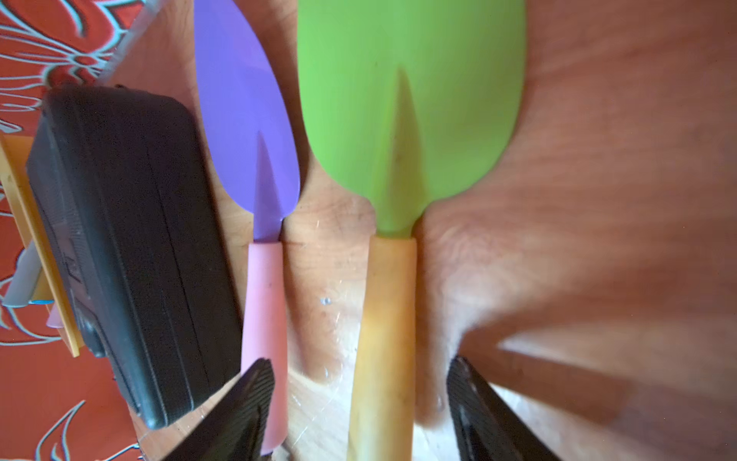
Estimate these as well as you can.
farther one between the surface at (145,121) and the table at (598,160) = surface at (145,121)
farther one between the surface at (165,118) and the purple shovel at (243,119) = surface at (165,118)
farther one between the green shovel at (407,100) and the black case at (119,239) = black case
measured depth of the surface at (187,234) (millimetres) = 165
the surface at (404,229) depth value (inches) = 3.6
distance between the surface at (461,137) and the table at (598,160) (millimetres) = 33
